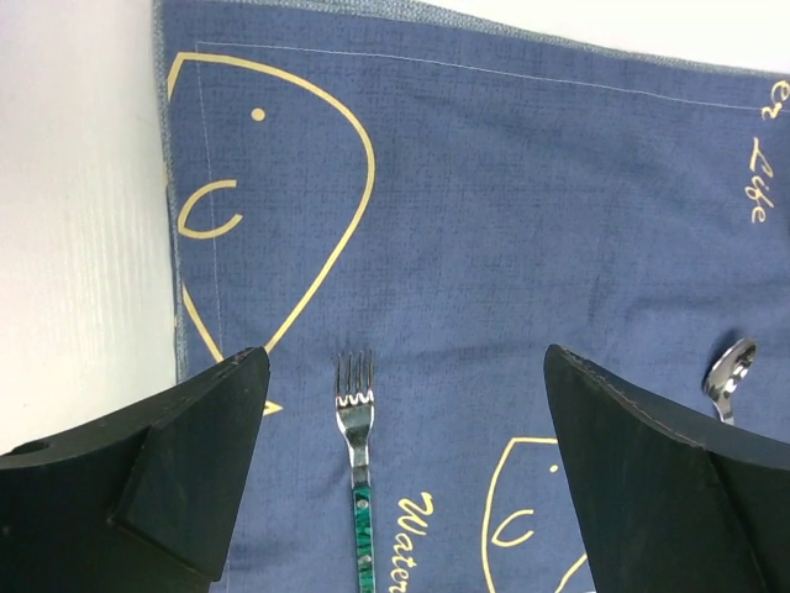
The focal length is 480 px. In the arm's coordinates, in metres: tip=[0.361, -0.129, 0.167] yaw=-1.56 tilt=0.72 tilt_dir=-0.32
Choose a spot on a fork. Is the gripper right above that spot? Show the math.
Fork: pixel (354, 376)
Spot straight below the gripper: (339, 283)
Error right in the picture: about 0.008 m
Error up in the picture: about -0.059 m
Picture right, in the arm's axes = (cos(yaw), sin(yaw)) = (cos(-1.56), sin(-1.56)) = (0.011, -1.000)
Picture up, in the arm's axes = (-sin(yaw), cos(yaw)) = (1.000, 0.011)
Move = error right * picture right + error up * picture up = 0.008 * (0.011, -1.000) + (-0.059) * (1.000, 0.011) = (-0.059, -0.009) m
New position = tip + move = (0.361, -0.129) + (-0.059, -0.009) = (0.302, -0.138) m
Length of the move = sqrt((-0.059)^2 + (-0.009)^2) = 0.060 m
Lined up (within 0.02 m)? 0.060 >= 0.02, so no
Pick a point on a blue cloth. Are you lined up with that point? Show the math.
Blue cloth: pixel (556, 198)
Spot straight below the gripper: (339, 283)
Error right in the picture: about 0.140 m
Error up in the picture: about 0.049 m
Picture right, in the arm's axes = (cos(yaw), sin(yaw)) = (cos(-1.56), sin(-1.56)) = (0.011, -1.000)
Picture up, in the arm's axes = (-sin(yaw), cos(yaw)) = (1.000, 0.011)
Move = error right * picture right + error up * picture up = 0.140 * (0.011, -1.000) + 0.049 * (1.000, 0.011) = (0.051, -0.139) m
New position = tip + move = (0.361, -0.129) + (0.051, -0.139) = (0.412, -0.268) m
Length of the move = sqrt(0.051^2 + (-0.139)^2) = 0.148 m
Lined up (within 0.02 m)? 0.148 >= 0.02, so no
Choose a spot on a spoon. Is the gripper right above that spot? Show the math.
Spoon: pixel (731, 367)
Spot straight below the gripper: (339, 283)
Error right in the picture: about 0.298 m
Error up in the picture: about -0.078 m
Picture right, in the arm's axes = (cos(yaw), sin(yaw)) = (cos(-1.56), sin(-1.56)) = (0.011, -1.000)
Picture up, in the arm's axes = (-sin(yaw), cos(yaw)) = (1.000, 0.011)
Move = error right * picture right + error up * picture up = 0.298 * (0.011, -1.000) + (-0.078) * (1.000, 0.011) = (-0.075, -0.299) m
New position = tip + move = (0.361, -0.129) + (-0.075, -0.299) = (0.286, -0.428) m
Length of the move = sqrt((-0.075)^2 + (-0.299)^2) = 0.308 m
Lined up (within 0.02 m)? 0.308 >= 0.02, so no
